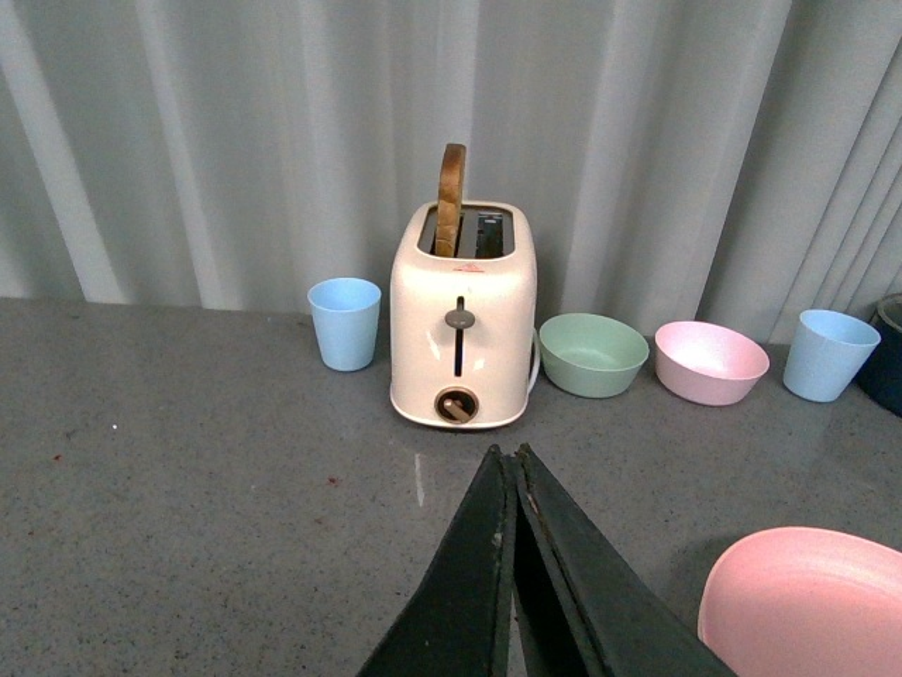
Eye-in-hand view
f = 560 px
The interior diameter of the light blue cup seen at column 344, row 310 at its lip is 7.4cm.
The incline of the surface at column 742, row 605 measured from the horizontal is 35 degrees.
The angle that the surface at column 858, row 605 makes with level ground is 11 degrees.
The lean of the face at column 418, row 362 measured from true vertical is 2 degrees.
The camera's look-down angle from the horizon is 30 degrees.
